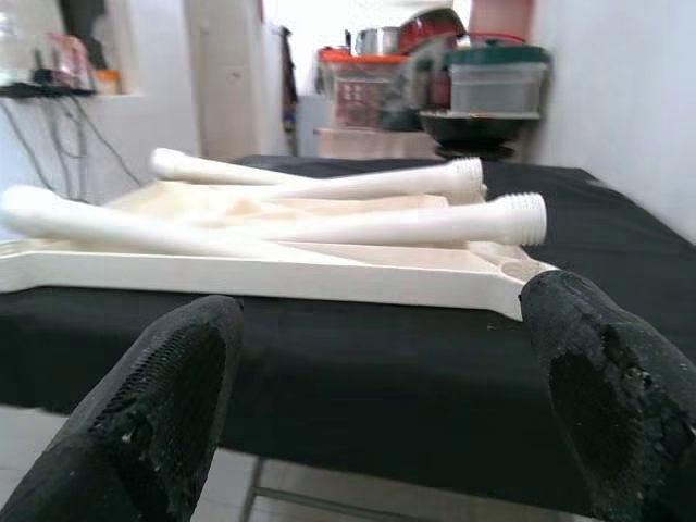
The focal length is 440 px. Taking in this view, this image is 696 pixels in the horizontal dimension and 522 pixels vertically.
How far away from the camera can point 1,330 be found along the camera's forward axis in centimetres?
34.0

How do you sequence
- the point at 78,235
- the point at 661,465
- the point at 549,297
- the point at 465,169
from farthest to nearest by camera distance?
the point at 465,169 → the point at 78,235 → the point at 549,297 → the point at 661,465

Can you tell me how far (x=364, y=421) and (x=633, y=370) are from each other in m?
0.24

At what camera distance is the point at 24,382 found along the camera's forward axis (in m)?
0.34

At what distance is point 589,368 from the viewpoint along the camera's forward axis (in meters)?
0.07

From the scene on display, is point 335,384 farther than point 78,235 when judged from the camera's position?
No

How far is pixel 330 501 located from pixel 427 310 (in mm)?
646

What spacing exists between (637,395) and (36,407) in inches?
16.29

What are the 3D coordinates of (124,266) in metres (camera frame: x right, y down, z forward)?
(-0.184, 0.009, 0.361)

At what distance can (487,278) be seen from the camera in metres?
0.33

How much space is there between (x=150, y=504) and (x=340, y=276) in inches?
11.09

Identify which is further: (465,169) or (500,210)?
(465,169)

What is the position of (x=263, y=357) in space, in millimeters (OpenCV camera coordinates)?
(-57, 68, 296)

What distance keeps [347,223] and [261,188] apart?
0.25 metres

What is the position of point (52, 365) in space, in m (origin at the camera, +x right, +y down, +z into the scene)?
(-0.224, 0.083, 0.333)

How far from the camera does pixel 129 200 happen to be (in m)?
0.58

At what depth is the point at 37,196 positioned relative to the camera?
1.295 ft

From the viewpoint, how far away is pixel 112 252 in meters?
0.39

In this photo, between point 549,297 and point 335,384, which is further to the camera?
point 335,384

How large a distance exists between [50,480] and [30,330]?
0.35 m

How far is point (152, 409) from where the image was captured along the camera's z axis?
0.206ft

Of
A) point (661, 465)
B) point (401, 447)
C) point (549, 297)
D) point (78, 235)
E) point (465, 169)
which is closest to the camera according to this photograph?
point (661, 465)

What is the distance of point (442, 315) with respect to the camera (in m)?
0.34
